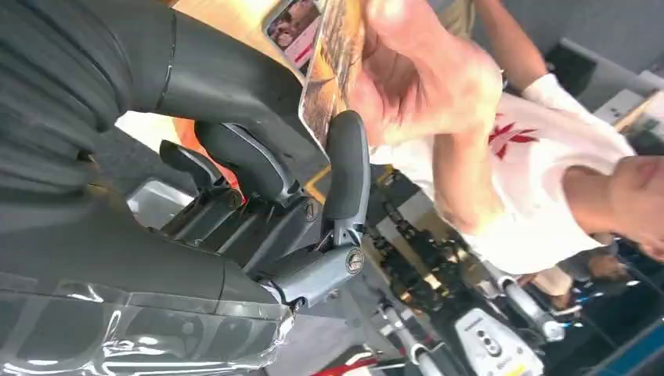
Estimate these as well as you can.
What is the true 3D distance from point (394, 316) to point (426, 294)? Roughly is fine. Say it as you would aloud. twenty-two centimetres
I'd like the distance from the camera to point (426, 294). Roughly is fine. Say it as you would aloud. one hundred eighty-eight centimetres
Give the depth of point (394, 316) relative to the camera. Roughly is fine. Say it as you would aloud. one hundred eighty-two centimetres
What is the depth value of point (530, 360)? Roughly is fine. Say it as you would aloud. one hundred fifty centimetres
